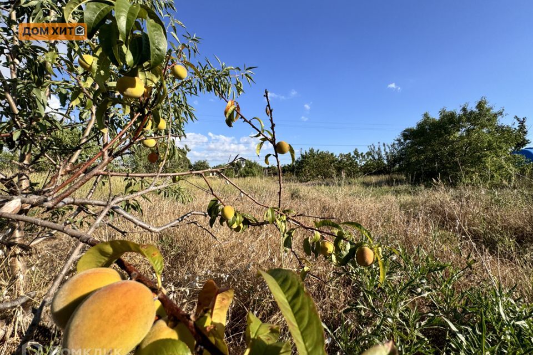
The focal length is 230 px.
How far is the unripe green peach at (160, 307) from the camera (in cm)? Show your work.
Edge pixels: (157, 297), (161, 317)
Real size ≈ 2.4 cm
Size in pixels = √((161 - 157)² + (317 - 297)²) = 20 px
Distance = focal length · real size / size in pixels = 230 · 2.4 / 20 = 27.6 cm
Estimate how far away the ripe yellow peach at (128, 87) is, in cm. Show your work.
Edge pixels: (116, 87), (145, 87)
Real size ≈ 6.0 cm
Size in pixels = 145 - 116 = 29 px
Distance = focal length · real size / size in pixels = 230 · 6.0 / 29 = 47.6 cm
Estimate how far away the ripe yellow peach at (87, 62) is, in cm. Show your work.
Edge pixels: (86, 54), (86, 70)
Real size ≈ 3.8 cm
Size in pixels = 70 - 54 = 16 px
Distance = focal length · real size / size in pixels = 230 · 3.8 / 16 = 54.6 cm
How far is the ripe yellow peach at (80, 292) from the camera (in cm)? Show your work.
Edge pixels: (54, 323), (116, 270)
Real size ≈ 8.8 cm
Size in pixels = √((116 - 54)² + (323 - 270)²) = 82 px
Distance = focal length · real size / size in pixels = 230 · 8.8 / 82 = 24.7 cm
